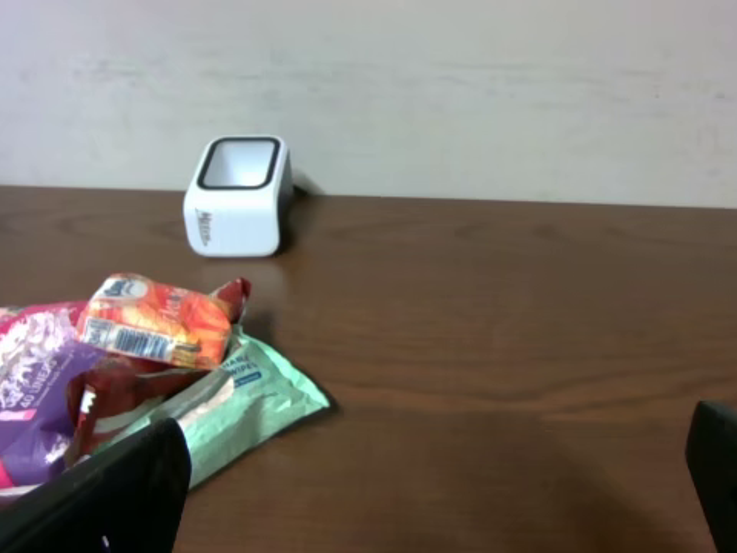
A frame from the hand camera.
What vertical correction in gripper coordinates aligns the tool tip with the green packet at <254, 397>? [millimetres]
105 down
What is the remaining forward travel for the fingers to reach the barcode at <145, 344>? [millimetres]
147
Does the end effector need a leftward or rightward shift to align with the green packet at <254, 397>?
left
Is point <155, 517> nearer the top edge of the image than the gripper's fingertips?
no
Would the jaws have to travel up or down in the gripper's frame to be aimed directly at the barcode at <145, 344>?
down
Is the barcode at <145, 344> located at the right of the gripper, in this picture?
no
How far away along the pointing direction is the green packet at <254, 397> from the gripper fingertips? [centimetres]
15.0
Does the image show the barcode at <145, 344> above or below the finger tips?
above
